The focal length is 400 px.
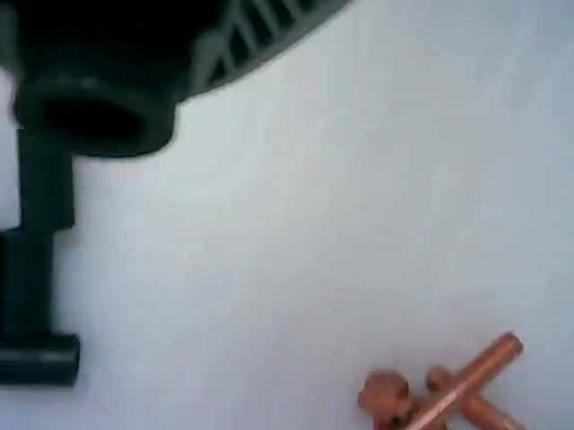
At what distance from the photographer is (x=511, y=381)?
12.29 inches

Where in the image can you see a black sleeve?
[94, 116]

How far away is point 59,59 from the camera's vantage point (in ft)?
0.185

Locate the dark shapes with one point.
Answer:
[36,354]
